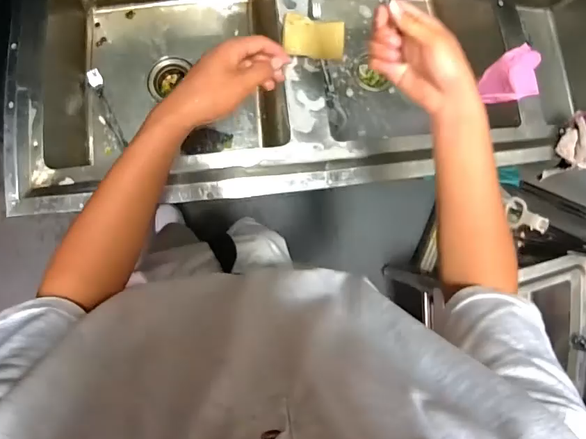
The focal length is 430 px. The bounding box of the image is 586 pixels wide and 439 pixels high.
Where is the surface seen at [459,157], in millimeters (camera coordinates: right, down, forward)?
(161, -56, 389)

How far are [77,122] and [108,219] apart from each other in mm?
491

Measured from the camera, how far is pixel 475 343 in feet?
1.078

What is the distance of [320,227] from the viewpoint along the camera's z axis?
1516mm

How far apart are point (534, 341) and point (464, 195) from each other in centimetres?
15.8

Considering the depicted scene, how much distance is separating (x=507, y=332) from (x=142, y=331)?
0.982 ft

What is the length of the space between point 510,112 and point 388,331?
2.003ft

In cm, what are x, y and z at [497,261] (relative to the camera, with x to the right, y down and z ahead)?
(20.6, 4.8, 40.1)

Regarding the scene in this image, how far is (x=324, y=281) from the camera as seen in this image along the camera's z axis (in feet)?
1.597

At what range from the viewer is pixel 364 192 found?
142.1 cm

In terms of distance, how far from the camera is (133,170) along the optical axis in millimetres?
368

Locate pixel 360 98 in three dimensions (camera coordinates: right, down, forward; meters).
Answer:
(0.156, -0.276, 0.946)

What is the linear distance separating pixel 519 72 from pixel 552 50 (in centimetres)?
51.9

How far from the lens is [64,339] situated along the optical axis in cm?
28.3

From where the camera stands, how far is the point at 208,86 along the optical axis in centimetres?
38.0

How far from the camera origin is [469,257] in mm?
408

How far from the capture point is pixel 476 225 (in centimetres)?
39.7
